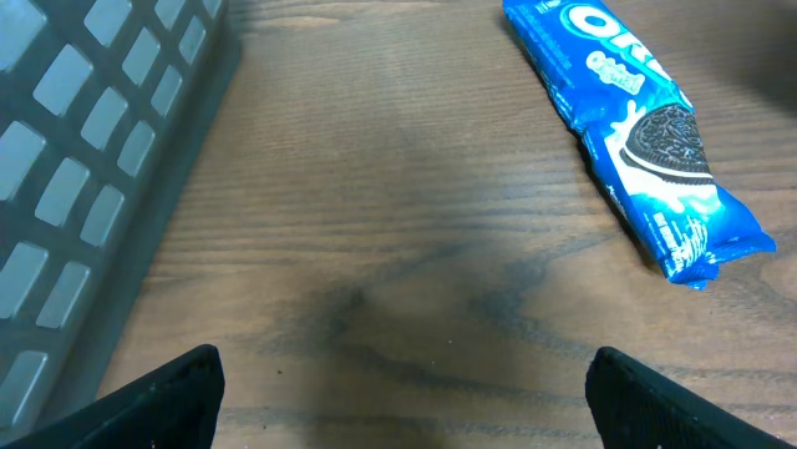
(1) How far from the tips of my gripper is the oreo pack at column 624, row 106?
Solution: Approximately 6.8 in
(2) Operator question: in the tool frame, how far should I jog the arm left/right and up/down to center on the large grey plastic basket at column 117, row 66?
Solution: 4.7 in left and 2.3 in up
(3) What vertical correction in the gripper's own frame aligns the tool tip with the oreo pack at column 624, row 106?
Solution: 1.5 in up
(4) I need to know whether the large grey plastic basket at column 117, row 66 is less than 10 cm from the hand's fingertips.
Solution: No
